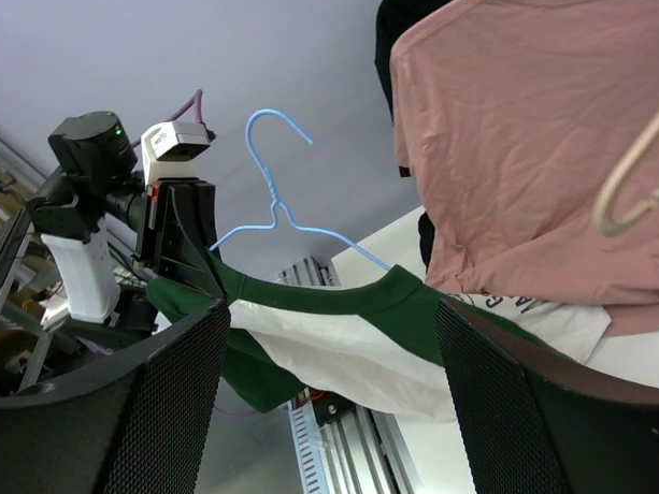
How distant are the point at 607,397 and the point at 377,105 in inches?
31.87

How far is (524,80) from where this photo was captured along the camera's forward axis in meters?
0.52

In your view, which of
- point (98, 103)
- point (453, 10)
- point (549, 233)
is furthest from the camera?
point (98, 103)

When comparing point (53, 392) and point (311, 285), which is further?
point (311, 285)

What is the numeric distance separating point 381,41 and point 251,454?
698 mm

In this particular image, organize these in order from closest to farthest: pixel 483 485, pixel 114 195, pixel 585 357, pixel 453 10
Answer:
pixel 483 485 → pixel 114 195 → pixel 453 10 → pixel 585 357

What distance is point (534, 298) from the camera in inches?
24.06

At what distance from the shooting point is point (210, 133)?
1.384 ft

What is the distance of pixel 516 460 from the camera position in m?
0.08

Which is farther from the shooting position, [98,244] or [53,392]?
[98,244]

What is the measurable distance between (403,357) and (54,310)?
1.37 m

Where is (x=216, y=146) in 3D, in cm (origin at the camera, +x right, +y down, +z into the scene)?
(-20.9, -18.6, 78.3)

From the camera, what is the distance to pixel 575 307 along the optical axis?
1.928 feet

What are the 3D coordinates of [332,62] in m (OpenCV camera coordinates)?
(0.006, -0.325, 0.742)

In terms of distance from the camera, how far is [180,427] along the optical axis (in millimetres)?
103

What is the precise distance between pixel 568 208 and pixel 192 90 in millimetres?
627

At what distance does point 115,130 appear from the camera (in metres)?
0.42

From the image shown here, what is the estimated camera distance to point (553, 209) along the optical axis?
615 millimetres

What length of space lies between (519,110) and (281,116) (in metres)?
0.41

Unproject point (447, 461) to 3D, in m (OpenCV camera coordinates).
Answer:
(0.161, 0.291, 0.563)

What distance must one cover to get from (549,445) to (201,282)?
0.39 metres

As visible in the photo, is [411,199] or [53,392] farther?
[411,199]

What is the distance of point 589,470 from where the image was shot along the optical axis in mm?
61
